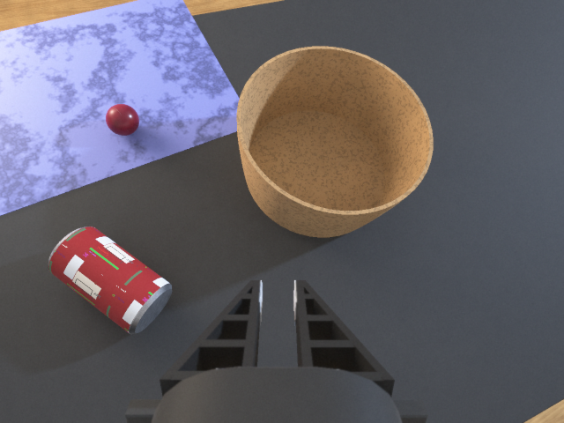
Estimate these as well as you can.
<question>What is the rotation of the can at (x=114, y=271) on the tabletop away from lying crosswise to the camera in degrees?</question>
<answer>34 deg.</answer>
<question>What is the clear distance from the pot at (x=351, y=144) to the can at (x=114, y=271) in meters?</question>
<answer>0.146 meters.</answer>
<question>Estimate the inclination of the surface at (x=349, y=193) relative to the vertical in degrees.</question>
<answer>90 deg.</answer>
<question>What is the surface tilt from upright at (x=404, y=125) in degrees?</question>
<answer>6 deg.</answer>
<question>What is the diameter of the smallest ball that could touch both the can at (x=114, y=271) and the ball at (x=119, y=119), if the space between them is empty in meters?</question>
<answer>0.142 meters.</answer>
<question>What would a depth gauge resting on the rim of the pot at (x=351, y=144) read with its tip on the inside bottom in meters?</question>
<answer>0.111 meters.</answer>
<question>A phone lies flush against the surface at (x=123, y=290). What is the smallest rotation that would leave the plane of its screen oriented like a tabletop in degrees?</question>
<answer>4 deg.</answer>
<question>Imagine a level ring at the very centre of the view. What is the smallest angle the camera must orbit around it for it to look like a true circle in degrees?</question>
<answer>24 deg.</answer>
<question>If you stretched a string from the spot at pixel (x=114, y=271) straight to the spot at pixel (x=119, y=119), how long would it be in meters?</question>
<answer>0.215 meters.</answer>
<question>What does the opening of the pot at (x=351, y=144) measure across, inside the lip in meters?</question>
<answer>0.230 meters.</answer>
